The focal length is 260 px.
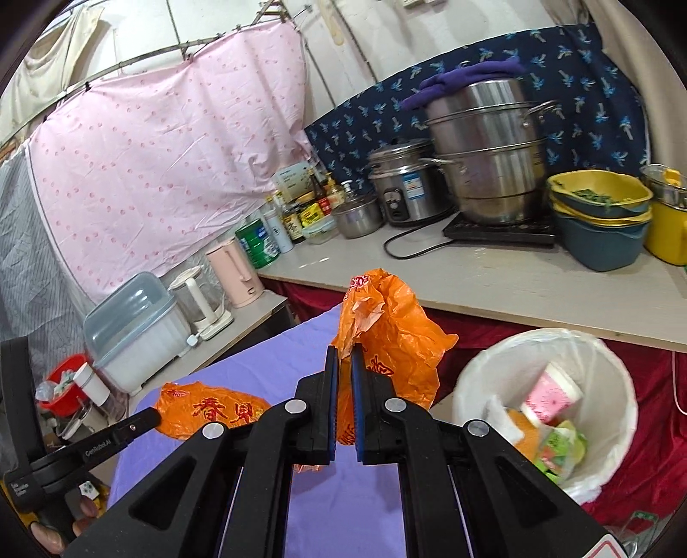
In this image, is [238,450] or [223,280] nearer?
[238,450]

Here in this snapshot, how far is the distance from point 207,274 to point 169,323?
334 mm

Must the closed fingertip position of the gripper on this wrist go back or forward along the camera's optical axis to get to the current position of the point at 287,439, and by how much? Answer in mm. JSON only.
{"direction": "back", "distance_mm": 65}

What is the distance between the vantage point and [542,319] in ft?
1.023

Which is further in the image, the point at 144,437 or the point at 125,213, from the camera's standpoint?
the point at 125,213

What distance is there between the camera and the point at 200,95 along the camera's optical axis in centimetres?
82.9

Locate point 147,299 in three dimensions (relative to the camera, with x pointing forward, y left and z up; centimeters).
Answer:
(72.7, 67.5, -3.7)

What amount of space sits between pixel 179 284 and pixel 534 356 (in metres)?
0.970

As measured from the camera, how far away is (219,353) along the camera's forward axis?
0.731 m

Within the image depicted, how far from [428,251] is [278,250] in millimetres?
701

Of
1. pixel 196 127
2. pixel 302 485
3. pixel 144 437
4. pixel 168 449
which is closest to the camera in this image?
pixel 302 485

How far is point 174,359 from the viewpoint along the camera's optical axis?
2.549ft

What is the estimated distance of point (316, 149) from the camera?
1.250 m

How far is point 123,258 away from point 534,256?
128.2cm

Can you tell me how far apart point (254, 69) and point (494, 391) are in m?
1.467

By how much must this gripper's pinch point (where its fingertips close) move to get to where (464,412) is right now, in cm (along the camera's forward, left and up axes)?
(12.7, -13.4, -10.4)

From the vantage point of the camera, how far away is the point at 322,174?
1.363 metres

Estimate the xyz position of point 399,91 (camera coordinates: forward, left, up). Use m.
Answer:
(0.759, -0.196, 0.718)

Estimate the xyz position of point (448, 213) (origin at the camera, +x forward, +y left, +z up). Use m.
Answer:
(0.788, -0.330, 0.240)

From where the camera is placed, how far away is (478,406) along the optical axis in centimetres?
30.8

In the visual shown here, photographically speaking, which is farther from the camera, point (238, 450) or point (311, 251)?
point (311, 251)

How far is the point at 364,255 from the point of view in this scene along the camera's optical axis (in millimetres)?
770

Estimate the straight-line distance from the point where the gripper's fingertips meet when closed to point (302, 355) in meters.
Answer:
0.416

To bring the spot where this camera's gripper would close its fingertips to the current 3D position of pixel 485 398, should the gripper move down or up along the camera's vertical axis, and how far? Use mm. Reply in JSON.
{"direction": "down", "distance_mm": 128}

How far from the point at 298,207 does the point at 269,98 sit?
1.885 feet

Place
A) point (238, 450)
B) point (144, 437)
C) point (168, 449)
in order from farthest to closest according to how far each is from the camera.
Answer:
1. point (144, 437)
2. point (168, 449)
3. point (238, 450)

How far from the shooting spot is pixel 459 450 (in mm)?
60
